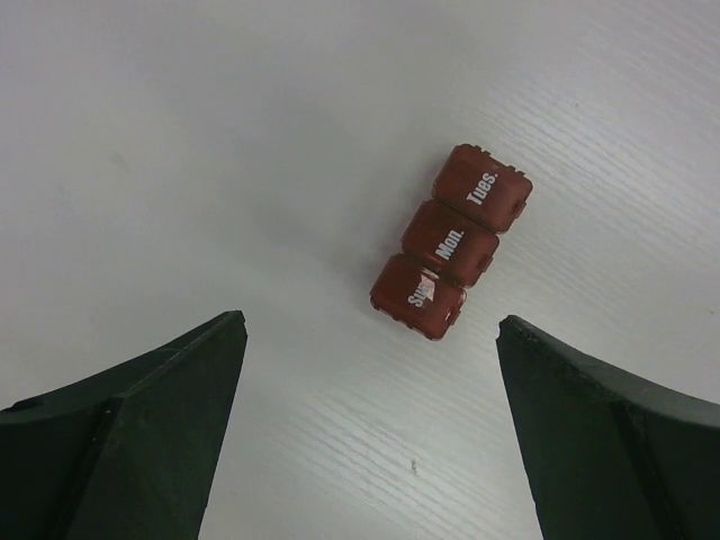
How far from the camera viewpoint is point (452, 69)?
0.211 m

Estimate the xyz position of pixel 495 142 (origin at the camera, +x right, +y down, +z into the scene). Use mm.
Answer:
(63, -63, 214)

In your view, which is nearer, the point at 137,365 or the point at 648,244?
the point at 137,365

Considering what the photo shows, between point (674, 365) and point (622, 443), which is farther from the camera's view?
point (674, 365)

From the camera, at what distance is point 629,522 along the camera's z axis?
0.243 ft

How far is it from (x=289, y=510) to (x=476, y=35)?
0.261m

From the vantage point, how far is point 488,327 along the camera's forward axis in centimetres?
22.3

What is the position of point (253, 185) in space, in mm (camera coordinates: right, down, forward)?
(-56, -43, 220)

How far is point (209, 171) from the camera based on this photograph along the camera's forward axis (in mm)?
220

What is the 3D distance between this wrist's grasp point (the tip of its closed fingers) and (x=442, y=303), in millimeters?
62

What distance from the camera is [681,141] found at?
0.693 ft

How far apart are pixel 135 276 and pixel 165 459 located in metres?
0.155

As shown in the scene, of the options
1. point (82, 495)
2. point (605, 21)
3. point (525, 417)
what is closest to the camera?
point (82, 495)

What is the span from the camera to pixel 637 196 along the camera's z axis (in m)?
0.214

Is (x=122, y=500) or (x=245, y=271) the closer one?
(x=122, y=500)

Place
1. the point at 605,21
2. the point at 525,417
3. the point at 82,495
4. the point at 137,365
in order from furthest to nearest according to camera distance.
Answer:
the point at 605,21
the point at 525,417
the point at 137,365
the point at 82,495

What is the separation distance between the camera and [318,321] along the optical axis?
22.5 centimetres

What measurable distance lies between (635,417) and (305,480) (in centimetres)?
20.0

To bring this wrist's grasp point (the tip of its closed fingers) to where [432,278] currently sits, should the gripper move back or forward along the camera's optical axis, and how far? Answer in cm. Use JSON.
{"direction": "forward", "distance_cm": 5.0}

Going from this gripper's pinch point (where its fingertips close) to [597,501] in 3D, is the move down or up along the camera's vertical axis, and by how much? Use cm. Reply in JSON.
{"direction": "down", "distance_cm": 2.5}

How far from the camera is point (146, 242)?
224 millimetres

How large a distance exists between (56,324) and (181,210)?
0.092m

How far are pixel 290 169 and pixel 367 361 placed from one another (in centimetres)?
10.5

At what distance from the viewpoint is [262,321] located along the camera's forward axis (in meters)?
0.226

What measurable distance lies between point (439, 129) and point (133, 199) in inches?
6.22

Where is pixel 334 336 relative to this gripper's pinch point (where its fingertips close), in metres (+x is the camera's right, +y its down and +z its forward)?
(-0.017, 0.015, 0.076)

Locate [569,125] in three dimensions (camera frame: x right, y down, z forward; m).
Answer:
(0.099, -0.071, 0.212)
